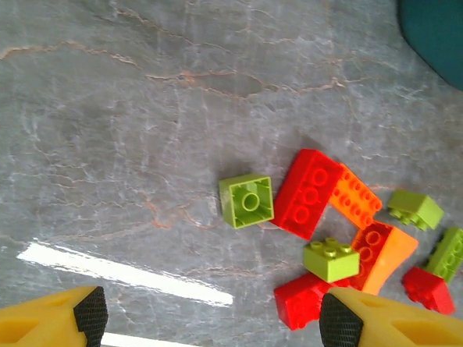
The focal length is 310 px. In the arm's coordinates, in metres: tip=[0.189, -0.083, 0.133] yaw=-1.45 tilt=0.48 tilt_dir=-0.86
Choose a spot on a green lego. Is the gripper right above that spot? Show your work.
Green lego: at (245, 194)
Going straight down, the gripper lands at: (141, 207)
Error right in the image ≈ 0.067 m
Error up in the image ≈ 0.006 m
Image right, in the arm's axes = (cos(yaw), sin(yaw)) = (cos(-1.45), sin(-1.45)) = (0.121, -0.993)
Image up, in the arm's axes = (-sin(yaw), cos(yaw)) = (0.993, 0.121)
Move = error right * image right + error up * image up = 0.067 * (0.121, -0.993) + 0.006 * (0.993, 0.121) = (0.014, -0.066) m
New position = tip + move = (0.189, -0.083) + (0.014, -0.066) = (0.203, -0.149) m
Distance to move = sqrt(0.014^2 + (-0.066)^2) = 0.067 m
Lined up (within 0.02 m)? 0.067 >= 0.02, so no
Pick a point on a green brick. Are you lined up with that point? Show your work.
Green brick: at (414, 208)
Going straight down, the gripper lands at: (141, 207)
Error right in the image ≈ 0.233 m
Error up in the image ≈ -0.022 m
Image right, in the arm's axes = (cos(yaw), sin(yaw)) = (cos(-1.45), sin(-1.45)) = (0.121, -0.993)
Image up, in the arm's axes = (-sin(yaw), cos(yaw)) = (0.993, 0.121)
Move = error right * image right + error up * image up = 0.233 * (0.121, -0.993) + (-0.022) * (0.993, 0.121) = (0.006, -0.234) m
New position = tip + move = (0.189, -0.083) + (0.006, -0.234) = (0.195, -0.317) m
Distance to move = sqrt(0.006^2 + (-0.234)^2) = 0.234 m
Lined up (within 0.02 m)? 0.234 >= 0.02, so no
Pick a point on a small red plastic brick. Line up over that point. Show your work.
Small red plastic brick: at (311, 179)
Going straight down, the gripper lands at: (141, 207)
Error right in the image ≈ 0.124 m
Error up in the image ≈ 0.012 m
Image right, in the arm's axes = (cos(yaw), sin(yaw)) = (cos(-1.45), sin(-1.45)) = (0.121, -0.993)
Image up, in the arm's axes = (-sin(yaw), cos(yaw)) = (0.993, 0.121)
Move = error right * image right + error up * image up = 0.124 * (0.121, -0.993) + 0.012 * (0.993, 0.121) = (0.027, -0.122) m
New position = tip + move = (0.189, -0.083) + (0.027, -0.122) = (0.216, -0.205) m
Distance to move = sqrt(0.027^2 + (-0.122)^2) = 0.125 m
Lined up to begin with (within 0.02 m)? 0.125 >= 0.02, so no
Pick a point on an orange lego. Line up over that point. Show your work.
Orange lego: at (352, 198)
Going straight down, the gripper lands at: (141, 207)
Error right in the image ≈ 0.178 m
Error up in the image ≈ -0.011 m, after correcting for the viewing angle (in raw pixels, the point is above the landing spot)
Image right, in the arm's axes = (cos(yaw), sin(yaw)) = (cos(-1.45), sin(-1.45)) = (0.121, -0.993)
Image up, in the arm's axes = (-sin(yaw), cos(yaw)) = (0.993, 0.121)
Move = error right * image right + error up * image up = 0.178 * (0.121, -0.993) + (-0.011) * (0.993, 0.121) = (0.011, -0.178) m
New position = tip + move = (0.189, -0.083) + (0.011, -0.178) = (0.200, -0.261) m
Distance to move = sqrt(0.011^2 + (-0.178)^2) = 0.178 m
Lined up to begin with (within 0.02 m)? 0.178 >= 0.02, so no
